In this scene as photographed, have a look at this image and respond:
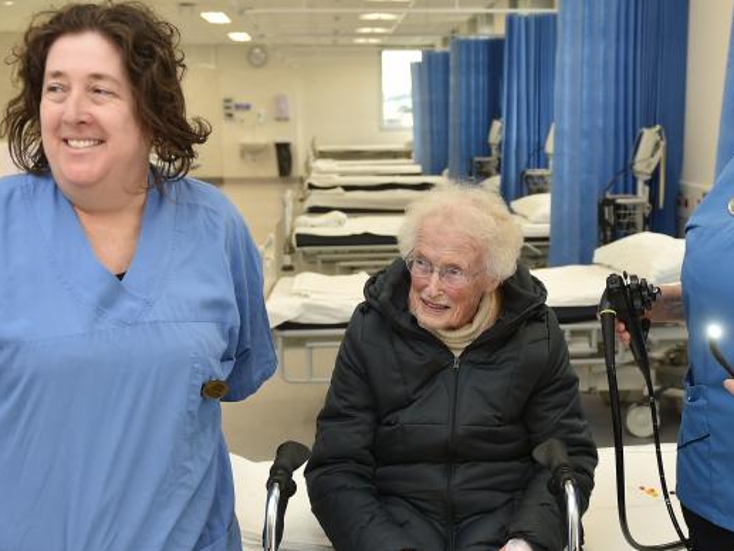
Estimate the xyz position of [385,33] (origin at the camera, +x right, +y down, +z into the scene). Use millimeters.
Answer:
(278, -3511, 13925)

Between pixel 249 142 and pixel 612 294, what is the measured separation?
16439 mm

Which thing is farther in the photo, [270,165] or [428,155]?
[270,165]

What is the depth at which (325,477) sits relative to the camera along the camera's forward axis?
1.90 meters

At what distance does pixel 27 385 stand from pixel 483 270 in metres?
1.00

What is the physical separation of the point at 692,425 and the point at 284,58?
17236 millimetres

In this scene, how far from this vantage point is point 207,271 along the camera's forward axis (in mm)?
1406

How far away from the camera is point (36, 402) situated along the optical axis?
1271mm

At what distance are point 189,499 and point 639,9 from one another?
16.7ft

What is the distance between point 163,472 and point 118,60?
57cm

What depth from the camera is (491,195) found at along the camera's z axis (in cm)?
216

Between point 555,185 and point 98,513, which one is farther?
point 555,185

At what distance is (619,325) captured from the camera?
1787 millimetres

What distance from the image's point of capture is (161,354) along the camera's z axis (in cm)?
131

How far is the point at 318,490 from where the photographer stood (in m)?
1.90

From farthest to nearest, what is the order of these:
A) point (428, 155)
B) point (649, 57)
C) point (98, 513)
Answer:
point (428, 155) > point (649, 57) > point (98, 513)

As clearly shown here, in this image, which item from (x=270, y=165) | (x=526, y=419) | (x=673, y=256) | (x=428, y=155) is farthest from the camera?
(x=270, y=165)

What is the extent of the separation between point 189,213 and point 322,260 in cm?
558

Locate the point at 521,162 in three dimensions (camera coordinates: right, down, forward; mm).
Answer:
(1383, -1008, 8444)

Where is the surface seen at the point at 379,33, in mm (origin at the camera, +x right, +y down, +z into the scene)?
(196, -3513, 13940)

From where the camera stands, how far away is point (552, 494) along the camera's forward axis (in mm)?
1837

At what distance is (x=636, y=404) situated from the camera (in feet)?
13.5

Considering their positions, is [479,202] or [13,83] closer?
[13,83]
